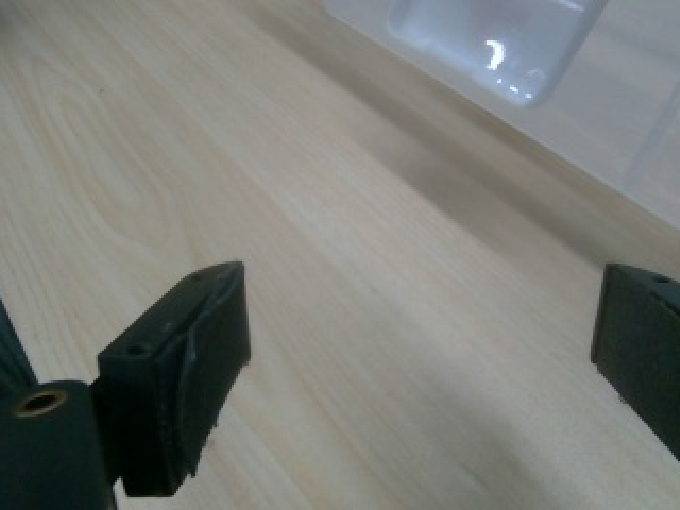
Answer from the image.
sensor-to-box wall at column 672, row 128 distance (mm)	188
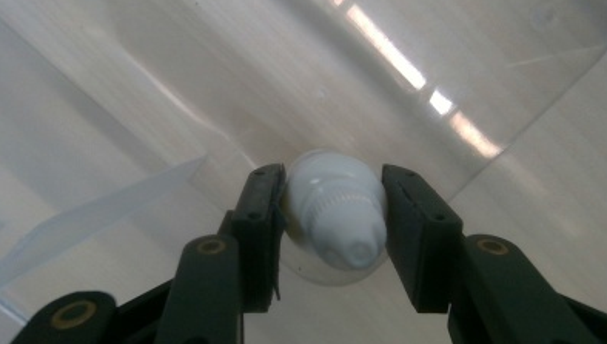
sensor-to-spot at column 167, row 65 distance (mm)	141
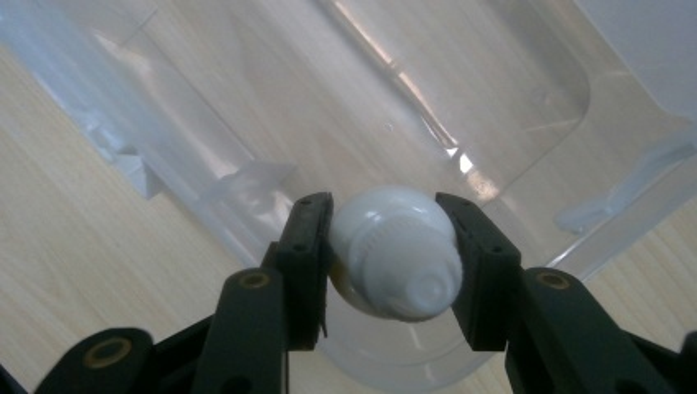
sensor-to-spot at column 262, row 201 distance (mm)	214
